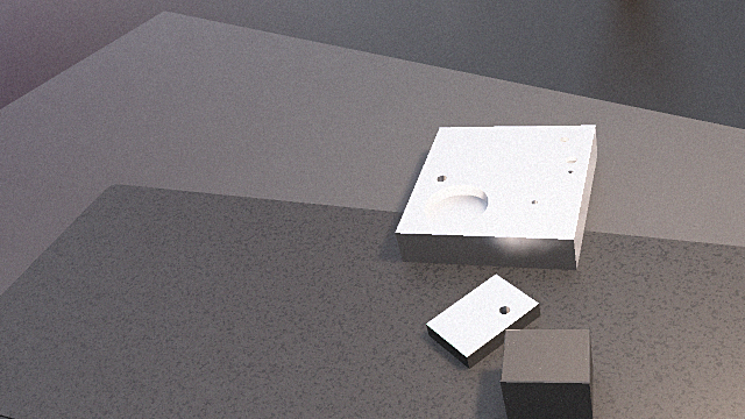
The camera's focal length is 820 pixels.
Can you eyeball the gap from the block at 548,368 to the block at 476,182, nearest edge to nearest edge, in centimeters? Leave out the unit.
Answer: 9
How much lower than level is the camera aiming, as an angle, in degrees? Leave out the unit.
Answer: 37
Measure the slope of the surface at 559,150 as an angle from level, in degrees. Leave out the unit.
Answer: 0
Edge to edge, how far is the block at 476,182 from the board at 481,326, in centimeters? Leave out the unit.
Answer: 2
